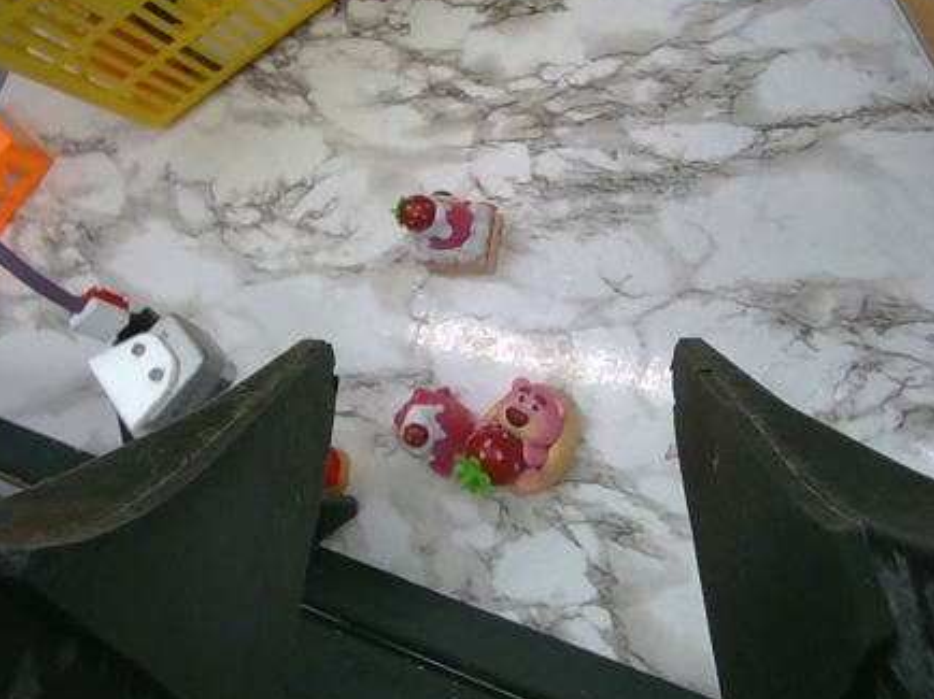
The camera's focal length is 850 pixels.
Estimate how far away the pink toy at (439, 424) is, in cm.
45.8
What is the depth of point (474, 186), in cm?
55.5
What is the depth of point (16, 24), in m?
0.532
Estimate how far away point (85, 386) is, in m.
0.622
